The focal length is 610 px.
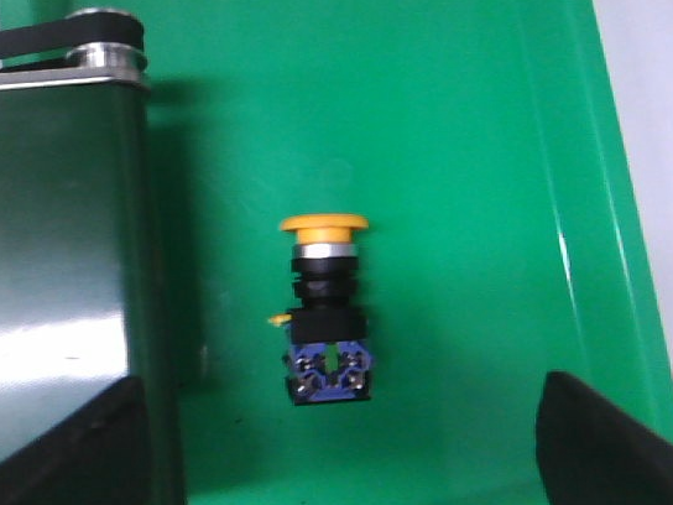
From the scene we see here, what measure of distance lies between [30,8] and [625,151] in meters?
0.279

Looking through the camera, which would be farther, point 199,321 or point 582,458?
point 199,321

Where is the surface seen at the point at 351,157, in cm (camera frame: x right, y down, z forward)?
(0.8, -4.6, 29.9)

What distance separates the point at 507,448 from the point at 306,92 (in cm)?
19.8

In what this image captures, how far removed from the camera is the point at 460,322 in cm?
29.7

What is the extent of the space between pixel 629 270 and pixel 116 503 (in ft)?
0.875

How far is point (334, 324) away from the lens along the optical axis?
25.4 centimetres

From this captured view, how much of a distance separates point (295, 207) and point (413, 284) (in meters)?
0.068

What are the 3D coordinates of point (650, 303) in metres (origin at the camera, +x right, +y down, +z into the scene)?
(0.152, 0.025, 0.294)

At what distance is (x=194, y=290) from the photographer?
0.900 ft

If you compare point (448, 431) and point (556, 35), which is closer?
point (448, 431)

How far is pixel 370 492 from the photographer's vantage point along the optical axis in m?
0.276

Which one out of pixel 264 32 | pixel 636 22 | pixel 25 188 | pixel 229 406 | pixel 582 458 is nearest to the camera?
pixel 582 458

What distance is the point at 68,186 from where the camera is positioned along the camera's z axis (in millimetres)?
209

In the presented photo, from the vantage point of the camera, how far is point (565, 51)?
0.310 metres

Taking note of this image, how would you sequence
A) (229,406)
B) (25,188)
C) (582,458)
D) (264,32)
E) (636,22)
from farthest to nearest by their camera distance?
(636,22) → (264,32) → (229,406) → (25,188) → (582,458)

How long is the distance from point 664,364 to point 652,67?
164mm

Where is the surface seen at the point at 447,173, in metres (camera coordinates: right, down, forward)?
(0.056, -0.040, 0.307)

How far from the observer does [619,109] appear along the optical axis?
0.331 metres

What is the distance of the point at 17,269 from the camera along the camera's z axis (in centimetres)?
20.2

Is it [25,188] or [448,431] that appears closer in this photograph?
[25,188]

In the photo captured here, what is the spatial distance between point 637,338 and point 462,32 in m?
0.176

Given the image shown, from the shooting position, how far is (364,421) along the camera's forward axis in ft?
0.920
